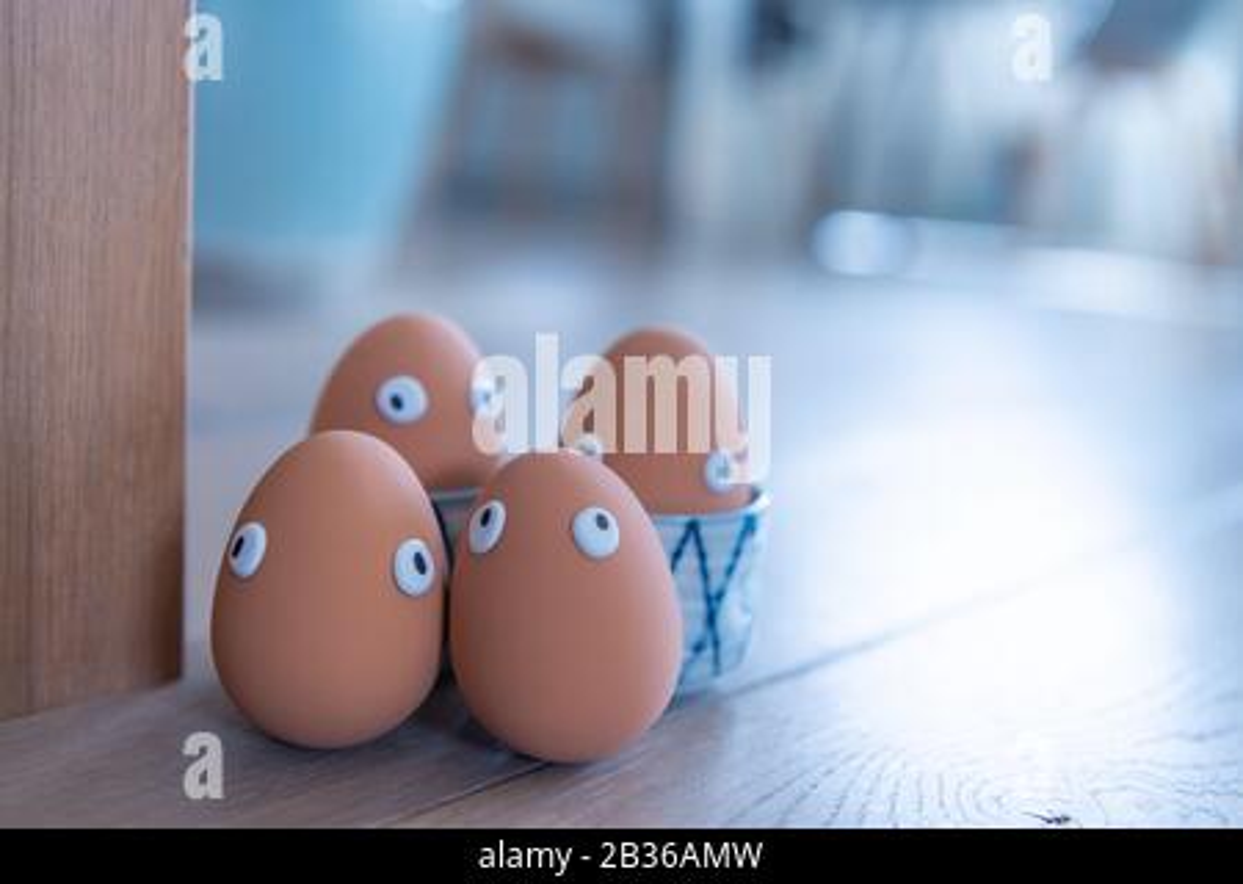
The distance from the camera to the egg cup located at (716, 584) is 51.8 centimetres.
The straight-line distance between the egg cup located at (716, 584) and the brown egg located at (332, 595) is 9.3 centimetres.
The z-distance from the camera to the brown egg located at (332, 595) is 46.3 centimetres.
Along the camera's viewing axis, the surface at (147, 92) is 49.9 centimetres out.
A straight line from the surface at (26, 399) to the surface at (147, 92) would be 6.8 centimetres long.
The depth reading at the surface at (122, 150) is 49.5 centimetres.
